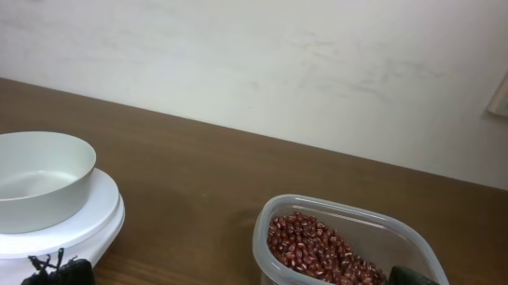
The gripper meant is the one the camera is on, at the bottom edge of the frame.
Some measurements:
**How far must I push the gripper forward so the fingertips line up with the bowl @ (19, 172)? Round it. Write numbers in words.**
Eight inches.

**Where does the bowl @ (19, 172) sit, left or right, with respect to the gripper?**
Left.

